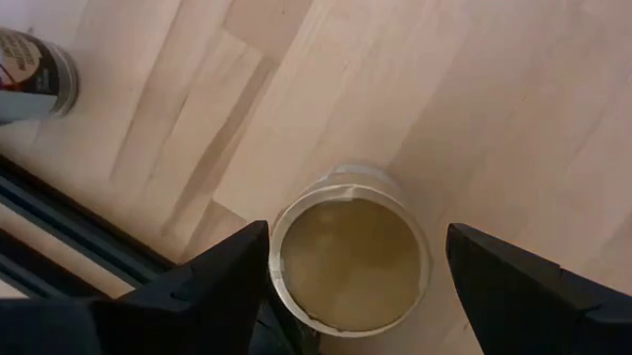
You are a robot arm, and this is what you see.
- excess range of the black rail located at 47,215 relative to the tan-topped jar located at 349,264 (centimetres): 12.7
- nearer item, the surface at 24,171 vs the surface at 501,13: surface at 501,13
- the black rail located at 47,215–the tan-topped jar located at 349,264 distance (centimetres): 24.0
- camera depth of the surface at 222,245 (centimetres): 8.7
